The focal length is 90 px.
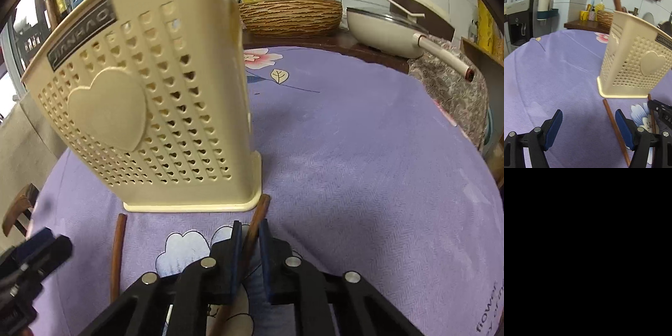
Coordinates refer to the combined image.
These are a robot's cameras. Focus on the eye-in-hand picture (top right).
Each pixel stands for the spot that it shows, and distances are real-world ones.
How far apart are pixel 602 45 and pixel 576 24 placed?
0.419m

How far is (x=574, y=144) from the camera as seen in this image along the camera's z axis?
0.383 ft

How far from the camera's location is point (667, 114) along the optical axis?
0.361 ft

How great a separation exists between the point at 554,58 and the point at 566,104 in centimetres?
15.1

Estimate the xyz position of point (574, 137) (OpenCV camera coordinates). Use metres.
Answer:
(-0.020, 0.080, 0.125)

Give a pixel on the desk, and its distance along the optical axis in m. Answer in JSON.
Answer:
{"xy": [558, 78], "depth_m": 0.200}

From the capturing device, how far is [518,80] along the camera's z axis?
0.578ft

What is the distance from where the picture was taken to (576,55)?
10.78 inches

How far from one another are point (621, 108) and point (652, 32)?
14.4 centimetres

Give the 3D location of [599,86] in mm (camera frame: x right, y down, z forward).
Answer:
(25, 5, 201)

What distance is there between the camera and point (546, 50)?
272 mm

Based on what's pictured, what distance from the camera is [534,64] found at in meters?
0.220

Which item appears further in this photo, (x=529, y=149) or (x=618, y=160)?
(x=618, y=160)

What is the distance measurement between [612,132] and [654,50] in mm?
147

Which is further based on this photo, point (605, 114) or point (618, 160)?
point (605, 114)

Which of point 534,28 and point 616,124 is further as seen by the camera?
point 534,28

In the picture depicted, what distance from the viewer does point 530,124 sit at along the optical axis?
0.122 m

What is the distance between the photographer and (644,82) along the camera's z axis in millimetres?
168
